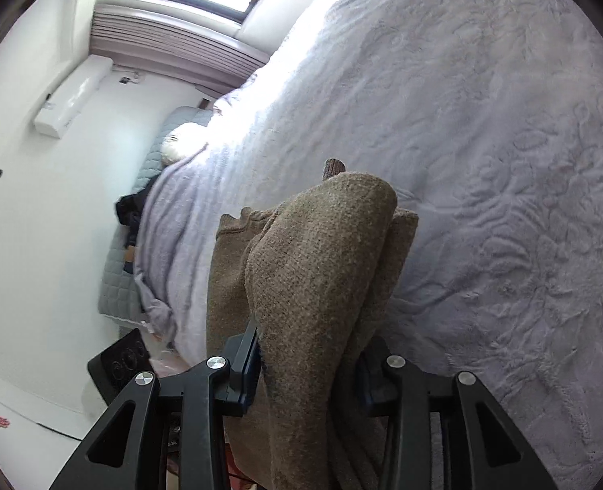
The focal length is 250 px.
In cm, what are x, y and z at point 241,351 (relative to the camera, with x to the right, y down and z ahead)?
(-2.3, 4.0, 8.5)

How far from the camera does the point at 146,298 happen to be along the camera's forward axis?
3.268 ft

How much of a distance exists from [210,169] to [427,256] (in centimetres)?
117.3

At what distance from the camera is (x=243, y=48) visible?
150.6cm

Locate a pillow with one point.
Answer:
[180, 141]

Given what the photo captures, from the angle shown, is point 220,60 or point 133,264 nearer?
point 133,264

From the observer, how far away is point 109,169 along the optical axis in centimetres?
136.8

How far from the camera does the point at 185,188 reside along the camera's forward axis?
1080mm

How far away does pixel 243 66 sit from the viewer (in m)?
1.683

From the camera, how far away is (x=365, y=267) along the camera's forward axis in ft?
0.262

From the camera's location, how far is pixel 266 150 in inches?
21.88

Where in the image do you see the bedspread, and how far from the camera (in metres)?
(489,179), 0.109 metres

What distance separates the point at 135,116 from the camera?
1546 millimetres

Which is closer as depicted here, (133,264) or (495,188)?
(495,188)

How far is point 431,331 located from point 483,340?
0.033 metres

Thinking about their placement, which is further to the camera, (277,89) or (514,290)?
(277,89)

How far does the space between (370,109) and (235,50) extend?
200.2cm

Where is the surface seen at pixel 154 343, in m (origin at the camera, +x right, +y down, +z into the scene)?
(-0.779, 0.513, 1.058)

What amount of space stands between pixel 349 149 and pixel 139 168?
186.8cm
